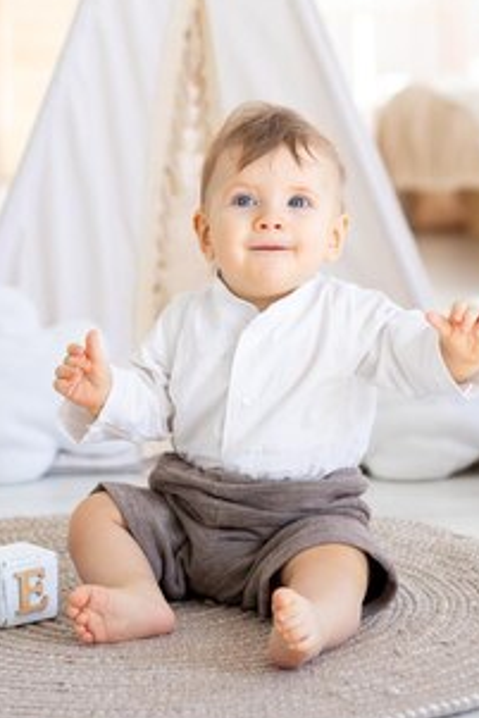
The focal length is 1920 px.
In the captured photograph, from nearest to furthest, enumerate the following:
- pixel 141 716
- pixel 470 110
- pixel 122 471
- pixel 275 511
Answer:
pixel 141 716, pixel 275 511, pixel 122 471, pixel 470 110

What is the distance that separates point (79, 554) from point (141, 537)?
6cm

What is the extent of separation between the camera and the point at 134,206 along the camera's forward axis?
297 centimetres

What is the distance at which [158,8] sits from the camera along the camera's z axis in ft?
9.70

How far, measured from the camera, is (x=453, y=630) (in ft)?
6.13

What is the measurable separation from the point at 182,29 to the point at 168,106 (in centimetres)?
12

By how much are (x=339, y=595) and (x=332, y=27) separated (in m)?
6.05

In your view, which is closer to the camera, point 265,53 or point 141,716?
point 141,716

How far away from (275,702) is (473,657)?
221 mm

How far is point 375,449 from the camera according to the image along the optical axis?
2.70m

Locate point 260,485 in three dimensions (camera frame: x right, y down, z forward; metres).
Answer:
(0.02, 0.13, 1.93)

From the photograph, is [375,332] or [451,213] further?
[451,213]

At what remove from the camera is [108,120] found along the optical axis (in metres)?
2.97

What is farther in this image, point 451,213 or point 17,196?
point 451,213

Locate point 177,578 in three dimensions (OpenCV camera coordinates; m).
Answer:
(-0.06, 0.22, 1.98)

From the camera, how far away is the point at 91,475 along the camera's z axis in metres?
2.70

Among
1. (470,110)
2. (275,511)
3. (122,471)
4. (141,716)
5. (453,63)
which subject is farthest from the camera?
(453,63)

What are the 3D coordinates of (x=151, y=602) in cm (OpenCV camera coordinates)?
(-8, 23, 186)

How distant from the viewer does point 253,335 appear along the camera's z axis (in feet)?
6.41

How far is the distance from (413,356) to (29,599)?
0.45 metres

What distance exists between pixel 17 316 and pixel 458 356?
104 centimetres

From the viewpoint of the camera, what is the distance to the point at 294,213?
6.39ft

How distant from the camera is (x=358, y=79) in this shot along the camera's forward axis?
756 cm
